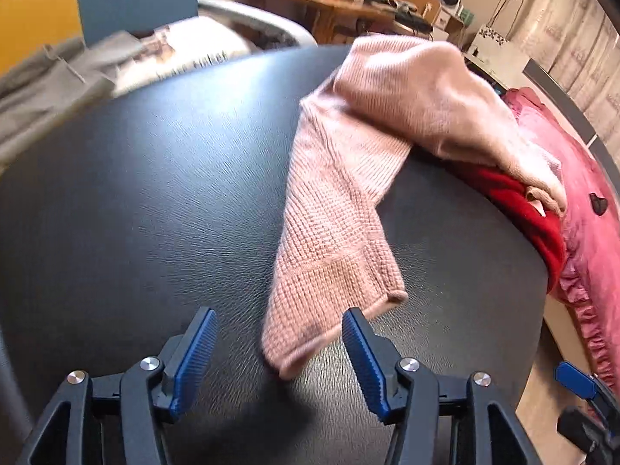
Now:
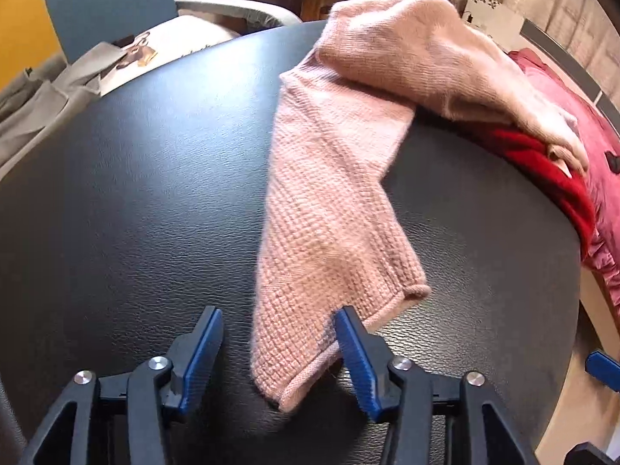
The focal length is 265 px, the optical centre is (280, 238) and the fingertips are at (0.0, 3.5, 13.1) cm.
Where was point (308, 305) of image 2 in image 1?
[312, 293]
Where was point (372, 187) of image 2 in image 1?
[369, 210]
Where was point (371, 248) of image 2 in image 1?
[365, 257]
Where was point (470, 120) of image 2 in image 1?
[459, 160]
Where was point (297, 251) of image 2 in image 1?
[307, 252]
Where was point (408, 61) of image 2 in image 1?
[411, 104]
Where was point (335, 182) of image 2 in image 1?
[341, 203]
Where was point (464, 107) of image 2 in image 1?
[455, 149]
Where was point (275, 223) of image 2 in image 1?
[292, 229]
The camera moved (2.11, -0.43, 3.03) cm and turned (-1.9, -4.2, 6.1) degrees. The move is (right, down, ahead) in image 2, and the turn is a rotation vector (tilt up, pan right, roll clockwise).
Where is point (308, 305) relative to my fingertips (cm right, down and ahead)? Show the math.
Match in image 1: (312, 293)
Lens distortion: small
With the camera's turn undone = (312, 293) rotated by (1.9, 4.2, -6.1) degrees = (337, 280)
Parallax in x = 337 - 308 = 29 px
Pixels from centre = 337 - 280 = 57 px
Depth = (focal length * move right - pixels from centre * move ahead) / parallax = (265 * 2.11 - 57 * 3.03) / 29 = (559.15 - 172.71) / 29 = 386.44 / 29 = 13.3 cm
Right of the camera ≈ 1.5 cm
Down from the camera ≈ 3.5 cm
From the fingertips = (right, down, depth) - fingertips = (1.5, 3.5, 13.3) - (0.0, 3.5, 13.1) = (1.5, 0.0, 0.2) cm
Between the fingers? yes
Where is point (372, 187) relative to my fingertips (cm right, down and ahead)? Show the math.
Match in image 1: (369, 210)
Lens distortion: too large to triangulate
Estimated depth ≈ 15.7 cm
Right of the camera ≈ 5.8 cm
Down from the camera ≈ -3.2 cm
From the fingertips = (right, down, depth) - fingertips = (5.8, -3.2, 15.7) - (0.0, 3.5, 13.1) = (5.8, -6.7, 2.6) cm
Between the fingers? no
